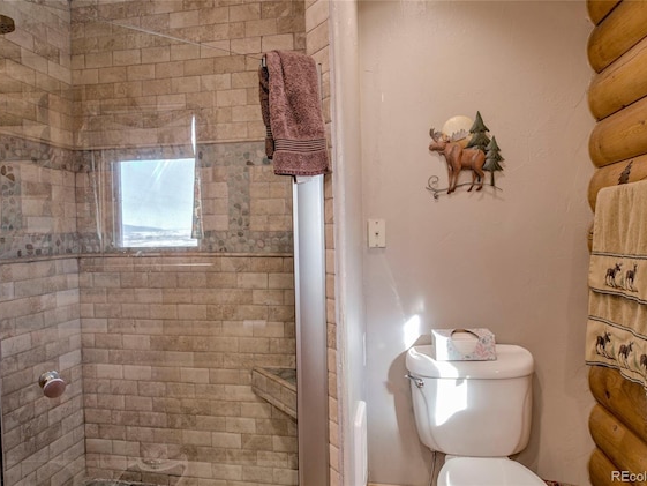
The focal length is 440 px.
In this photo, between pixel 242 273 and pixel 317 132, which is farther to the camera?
pixel 242 273

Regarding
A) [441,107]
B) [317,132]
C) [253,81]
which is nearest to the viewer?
[317,132]

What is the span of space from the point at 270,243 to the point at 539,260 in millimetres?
1153

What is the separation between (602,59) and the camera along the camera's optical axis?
174 cm

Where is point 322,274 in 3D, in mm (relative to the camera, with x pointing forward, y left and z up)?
(1379, 4, -98)

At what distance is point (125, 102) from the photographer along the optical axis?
170cm

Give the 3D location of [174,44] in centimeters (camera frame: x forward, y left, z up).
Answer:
(170, 58, 77)

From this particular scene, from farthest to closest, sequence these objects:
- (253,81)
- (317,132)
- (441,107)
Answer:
(441,107) → (253,81) → (317,132)

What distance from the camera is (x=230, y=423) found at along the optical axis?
173cm

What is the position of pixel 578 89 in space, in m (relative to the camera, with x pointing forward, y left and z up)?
(1.84, -1.06, 0.64)

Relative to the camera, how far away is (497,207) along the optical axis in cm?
190

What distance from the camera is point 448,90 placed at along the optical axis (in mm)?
1906

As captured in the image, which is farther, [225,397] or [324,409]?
[225,397]

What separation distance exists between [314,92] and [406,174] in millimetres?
794

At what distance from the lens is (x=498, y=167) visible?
1.89m

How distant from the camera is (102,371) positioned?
1.71 meters

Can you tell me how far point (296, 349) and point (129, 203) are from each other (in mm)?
896

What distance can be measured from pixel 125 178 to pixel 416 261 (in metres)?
1.26

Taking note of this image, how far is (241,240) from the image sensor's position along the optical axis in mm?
1723

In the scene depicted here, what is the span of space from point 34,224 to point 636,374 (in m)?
2.04

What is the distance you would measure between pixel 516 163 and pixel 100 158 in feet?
5.58

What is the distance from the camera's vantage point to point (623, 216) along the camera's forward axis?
147 cm

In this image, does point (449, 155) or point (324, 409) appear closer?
point (324, 409)
